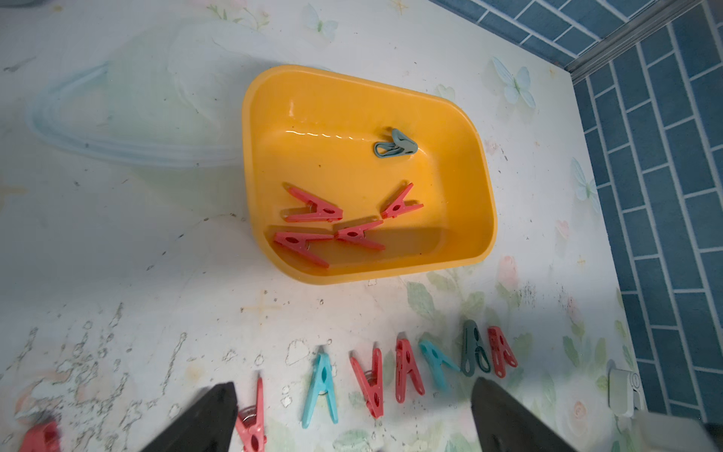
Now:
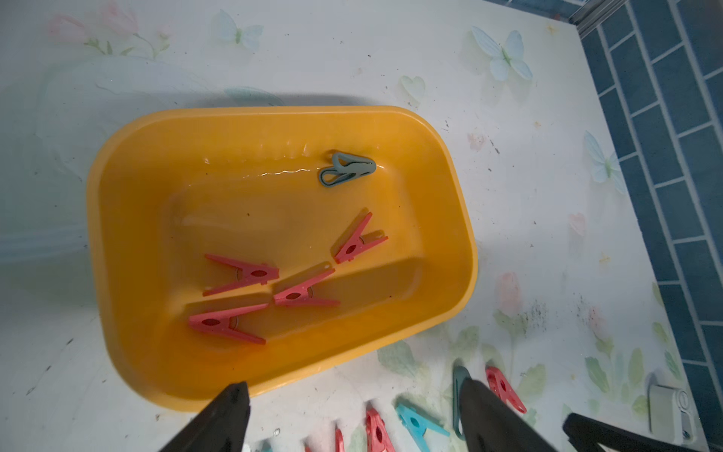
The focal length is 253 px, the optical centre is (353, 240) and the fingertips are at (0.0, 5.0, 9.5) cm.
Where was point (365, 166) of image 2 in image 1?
[412, 145]
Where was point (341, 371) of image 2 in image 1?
[379, 304]
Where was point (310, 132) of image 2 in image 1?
[380, 107]
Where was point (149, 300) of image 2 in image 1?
[259, 211]
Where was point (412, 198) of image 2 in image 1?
[443, 179]
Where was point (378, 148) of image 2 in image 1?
[423, 133]
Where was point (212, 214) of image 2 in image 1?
[293, 158]
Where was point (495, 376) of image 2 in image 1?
[496, 331]
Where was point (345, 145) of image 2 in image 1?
[400, 125]
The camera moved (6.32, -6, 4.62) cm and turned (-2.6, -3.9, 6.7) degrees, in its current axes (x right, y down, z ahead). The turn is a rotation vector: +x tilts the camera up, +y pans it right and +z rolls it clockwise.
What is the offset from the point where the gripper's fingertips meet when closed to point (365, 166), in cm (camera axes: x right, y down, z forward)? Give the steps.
Match in image 1: (412, 145)
Lens distortion: small
Without the rotation = (412, 145) rotated by (2.6, 3.9, -6.7) degrees = (419, 122)
Shift in x = 419 − 365 = 54 px
Pixels from centre = 419 − 353 = 66 px
Depth = (focal length × move right − pixels from centre × move ahead) ÷ shift = (253 × 6.32 − 66 × 4.62) ÷ 54 = (1598.96 − 304.92) ÷ 54 = 1294.04 ÷ 54 = 24.0 cm
Right of the camera ≈ 1.1 cm
Down from the camera ≈ -6.6 cm
From the fingertips = (right, down, depth) − fingertips = (1.1, -6.6, 24.0) − (0.0, 5.0, 9.5) = (1.1, -11.6, 14.5) cm
Is that point where the fingertips would close? no
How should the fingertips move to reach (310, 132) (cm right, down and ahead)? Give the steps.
Match in image 1: (380, 107)
Lens distortion: small
Without the rotation = (380, 107) rotated by (2.6, 3.9, -6.7) degrees = (381, 88)
Shift in x = 381 − 310 = 71 px
Pixels from centre = 381 − 353 = 28 px
Depth = (focal length × move right − pixels from centre × move ahead) ÷ shift = (253 × 6.32 − 28 × 4.62) ÷ 71 = (1598.96 − 129.36) ÷ 71 = 1469.6 ÷ 71 = 20.7 cm
Right of the camera ≈ -3.5 cm
Down from the camera ≈ -8.3 cm
From the fingertips = (right, down, depth) − fingertips = (-3.5, -8.3, 20.7) − (0.0, 5.0, 9.5) = (-3.5, -13.3, 11.2) cm
Is that point where the fingertips would close? no
